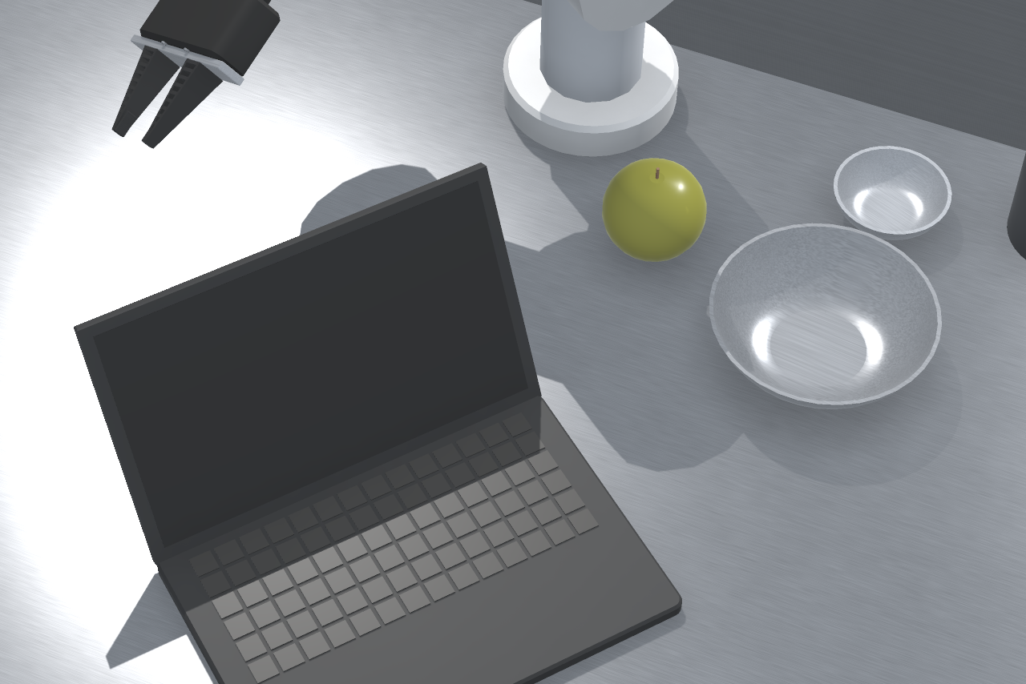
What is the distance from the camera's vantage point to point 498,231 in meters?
1.679

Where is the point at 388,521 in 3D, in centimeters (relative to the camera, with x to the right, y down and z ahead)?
(-8.7, 12.5, 167.3)

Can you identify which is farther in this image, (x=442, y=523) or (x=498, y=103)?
(x=498, y=103)

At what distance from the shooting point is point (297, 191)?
1.876 m

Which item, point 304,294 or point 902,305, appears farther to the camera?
point 902,305

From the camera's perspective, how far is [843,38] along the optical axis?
2371 millimetres

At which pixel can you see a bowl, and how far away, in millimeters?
(892, 192), 1878 millimeters

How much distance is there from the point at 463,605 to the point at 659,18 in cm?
98.3

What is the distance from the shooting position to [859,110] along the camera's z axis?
76.28 inches

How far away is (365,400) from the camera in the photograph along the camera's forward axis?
1.677m

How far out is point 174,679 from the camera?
1.607m

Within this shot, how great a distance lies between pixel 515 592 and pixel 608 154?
16.47 inches

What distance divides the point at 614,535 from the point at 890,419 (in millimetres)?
234

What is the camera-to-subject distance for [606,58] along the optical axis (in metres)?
1.854

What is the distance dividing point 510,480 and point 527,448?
3.0cm

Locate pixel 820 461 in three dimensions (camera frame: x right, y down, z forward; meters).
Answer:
(0.221, 0.086, 1.723)

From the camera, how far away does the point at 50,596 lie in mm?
1646

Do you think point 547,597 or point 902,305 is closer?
point 547,597
